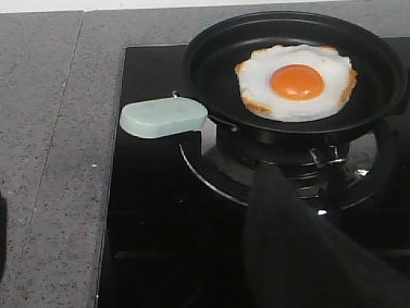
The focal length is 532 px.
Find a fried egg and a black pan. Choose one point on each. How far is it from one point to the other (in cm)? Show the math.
Fried egg: pixel (297, 83), depth ~ 40.8 cm
Black pan: pixel (376, 62), depth ~ 42.1 cm
Offset in the image plane ~ 6.7 cm
Depth offset = 42.1 - 40.8 = 1.3 cm
Distance = sqrt(offset in the image plane**2 + depth offset**2) = sqrt(6.7**2 + 1.3**2) = 6.8 cm
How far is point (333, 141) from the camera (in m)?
0.358
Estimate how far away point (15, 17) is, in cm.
70.3
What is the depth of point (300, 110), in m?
0.391
